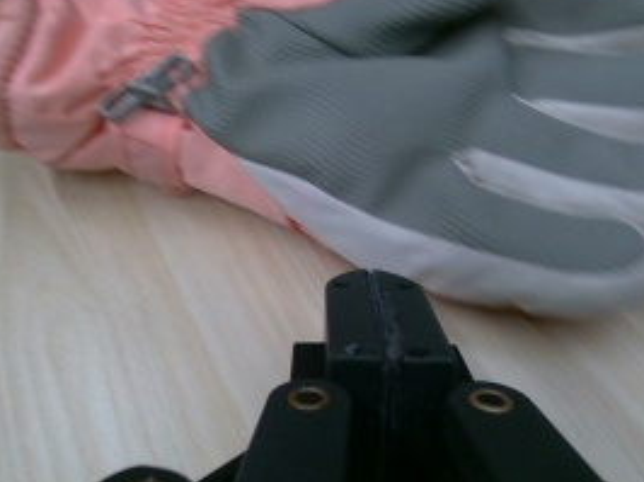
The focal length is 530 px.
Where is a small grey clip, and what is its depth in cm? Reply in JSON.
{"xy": [144, 93], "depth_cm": 14.9}
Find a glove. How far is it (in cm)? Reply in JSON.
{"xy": [490, 158], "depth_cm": 13.5}
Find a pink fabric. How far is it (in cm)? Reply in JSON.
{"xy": [47, 44], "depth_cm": 15.0}
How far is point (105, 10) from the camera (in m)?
0.16
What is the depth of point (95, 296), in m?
0.15
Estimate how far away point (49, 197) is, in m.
0.17
